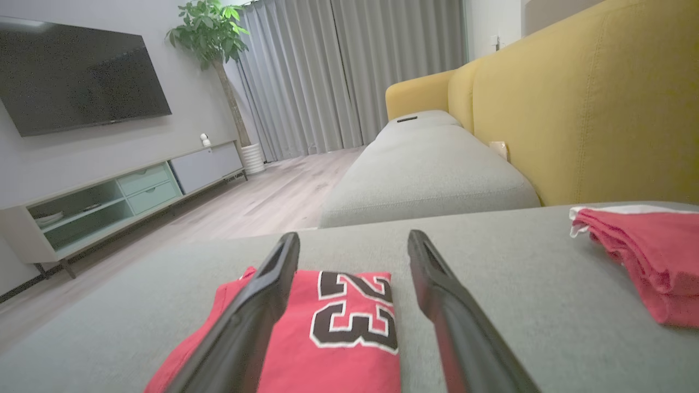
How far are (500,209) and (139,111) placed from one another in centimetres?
289.5

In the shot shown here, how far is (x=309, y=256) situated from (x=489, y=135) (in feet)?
3.39

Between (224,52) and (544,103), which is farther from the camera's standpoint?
(224,52)

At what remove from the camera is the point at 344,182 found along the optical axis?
875 mm

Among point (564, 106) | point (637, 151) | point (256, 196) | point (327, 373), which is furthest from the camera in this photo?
point (256, 196)

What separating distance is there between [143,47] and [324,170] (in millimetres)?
1980

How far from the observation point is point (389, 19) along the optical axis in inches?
125.71

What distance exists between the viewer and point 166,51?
2.66 metres

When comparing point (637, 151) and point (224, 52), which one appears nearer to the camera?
point (637, 151)

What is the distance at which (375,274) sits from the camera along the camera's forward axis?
0.29 meters

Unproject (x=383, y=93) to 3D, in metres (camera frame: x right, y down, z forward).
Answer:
(0.448, -1.660, 3.557)

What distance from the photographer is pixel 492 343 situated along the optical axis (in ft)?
0.20

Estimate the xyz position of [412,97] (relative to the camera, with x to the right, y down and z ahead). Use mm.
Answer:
(624, -1211, 2688)

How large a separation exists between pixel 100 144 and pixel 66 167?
1.048 ft

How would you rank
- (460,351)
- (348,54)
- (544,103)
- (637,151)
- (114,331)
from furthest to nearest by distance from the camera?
(348,54)
(544,103)
(637,151)
(114,331)
(460,351)

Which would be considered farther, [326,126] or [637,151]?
[326,126]

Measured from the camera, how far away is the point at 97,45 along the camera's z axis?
1972 mm

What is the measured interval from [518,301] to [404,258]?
0.13m

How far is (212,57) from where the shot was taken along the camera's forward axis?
306.3 cm

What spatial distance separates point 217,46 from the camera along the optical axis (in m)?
3.00

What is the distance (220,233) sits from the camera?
1.72 meters

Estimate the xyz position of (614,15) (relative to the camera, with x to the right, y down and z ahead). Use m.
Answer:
(0.441, -0.337, 0.414)

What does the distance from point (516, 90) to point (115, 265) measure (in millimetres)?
2226
